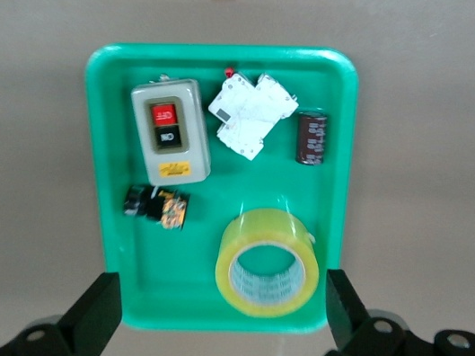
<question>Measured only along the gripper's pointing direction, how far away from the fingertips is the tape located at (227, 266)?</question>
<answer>About 0.197 m along the axis.</answer>
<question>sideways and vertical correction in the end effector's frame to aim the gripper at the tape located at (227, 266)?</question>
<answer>Go 0.011 m left and 0.083 m down.</answer>
